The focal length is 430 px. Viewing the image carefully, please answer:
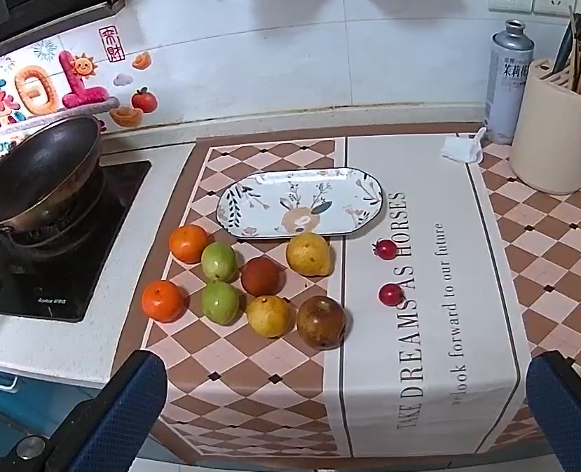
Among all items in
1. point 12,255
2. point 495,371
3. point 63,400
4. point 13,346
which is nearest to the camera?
point 495,371

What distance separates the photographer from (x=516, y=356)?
0.484 metres

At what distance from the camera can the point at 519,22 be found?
0.615 m

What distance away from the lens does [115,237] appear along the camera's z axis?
76.7 centimetres

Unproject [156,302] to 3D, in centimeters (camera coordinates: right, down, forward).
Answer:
(-19.5, 9.5, 60.2)

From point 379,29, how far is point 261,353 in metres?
0.590

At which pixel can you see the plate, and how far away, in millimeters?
[301,203], 732 millimeters

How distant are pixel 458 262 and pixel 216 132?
578 millimetres

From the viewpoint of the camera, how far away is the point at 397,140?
822 millimetres

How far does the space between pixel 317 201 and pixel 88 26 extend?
23.44 inches

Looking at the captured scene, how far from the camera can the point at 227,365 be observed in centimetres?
55.6

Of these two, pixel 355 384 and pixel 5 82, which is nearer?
pixel 355 384

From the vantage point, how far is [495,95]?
27.87 inches

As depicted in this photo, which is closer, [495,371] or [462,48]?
[495,371]

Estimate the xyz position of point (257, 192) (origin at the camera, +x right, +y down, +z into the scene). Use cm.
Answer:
(-5.9, -7.7, 76.6)

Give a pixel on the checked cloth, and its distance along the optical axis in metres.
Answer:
(244, 385), 0.532 metres

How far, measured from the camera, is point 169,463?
1.208 metres

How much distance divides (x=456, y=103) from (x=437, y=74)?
8.1cm

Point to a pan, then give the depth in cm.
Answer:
(41,175), 82.8 cm

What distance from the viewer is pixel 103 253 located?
74.0cm

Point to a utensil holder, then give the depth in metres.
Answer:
[556, 136], 0.579 metres
